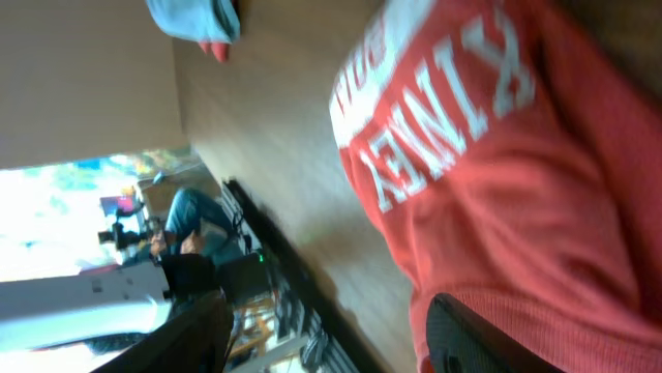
Operator: Alignment to the garment at (498, 133), two components please: lateral and vertical. [m]
Robot: right: 0.072, up: 0.033
Operator: Is the garment at (498, 133) still farther away than 0.1 m along the line the tool tip is pointing? Write 1 for yes and 0 for no.
Robot: 0
